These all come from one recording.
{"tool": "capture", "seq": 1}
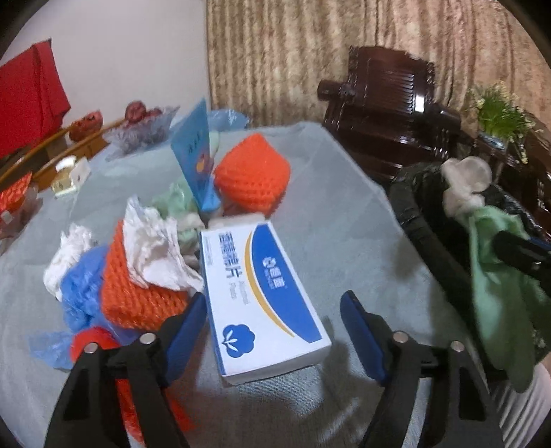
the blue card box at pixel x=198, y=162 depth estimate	6 in
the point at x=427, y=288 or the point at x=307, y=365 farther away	The point at x=427, y=288
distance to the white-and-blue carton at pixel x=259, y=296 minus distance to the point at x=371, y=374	2 in
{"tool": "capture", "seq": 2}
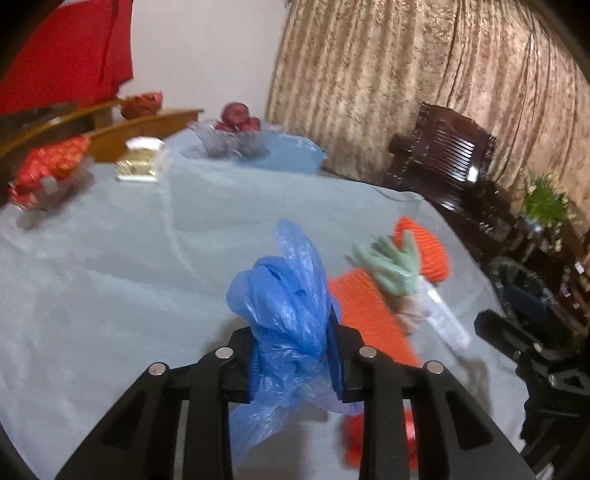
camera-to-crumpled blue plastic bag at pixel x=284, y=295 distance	4 in
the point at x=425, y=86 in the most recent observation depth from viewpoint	50 in
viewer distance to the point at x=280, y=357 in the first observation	3 in
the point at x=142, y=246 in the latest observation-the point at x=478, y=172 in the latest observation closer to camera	The point at x=142, y=246 in the latest observation
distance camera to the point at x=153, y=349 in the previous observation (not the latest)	2 in
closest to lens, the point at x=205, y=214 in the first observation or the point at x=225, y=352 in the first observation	The point at x=225, y=352 in the first observation
